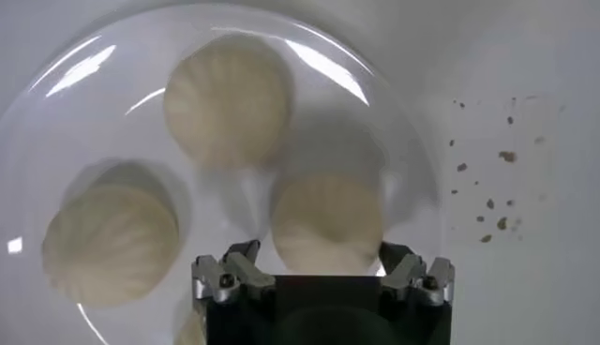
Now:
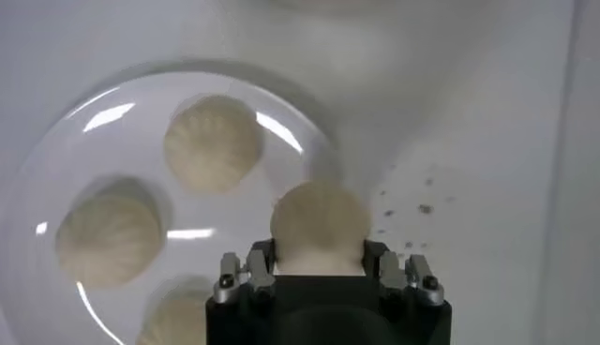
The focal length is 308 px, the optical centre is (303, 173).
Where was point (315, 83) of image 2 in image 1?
out of view
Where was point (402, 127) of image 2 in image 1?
out of view
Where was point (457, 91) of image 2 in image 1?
out of view
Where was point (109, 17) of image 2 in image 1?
out of view
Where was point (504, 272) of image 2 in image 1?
out of view
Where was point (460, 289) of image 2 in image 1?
out of view
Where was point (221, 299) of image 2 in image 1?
on the gripper
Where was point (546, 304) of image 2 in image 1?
out of view
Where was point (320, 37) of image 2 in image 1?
out of view
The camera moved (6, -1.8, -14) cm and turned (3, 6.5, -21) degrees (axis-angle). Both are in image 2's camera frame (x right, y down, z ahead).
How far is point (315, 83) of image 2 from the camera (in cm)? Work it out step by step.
Same point in image 1: out of view, so can't triangulate
Depth by eye ≈ 37.1 cm
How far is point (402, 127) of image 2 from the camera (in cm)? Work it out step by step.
Same point in image 1: out of view, so can't triangulate
Depth by eye ≈ 38.5 cm
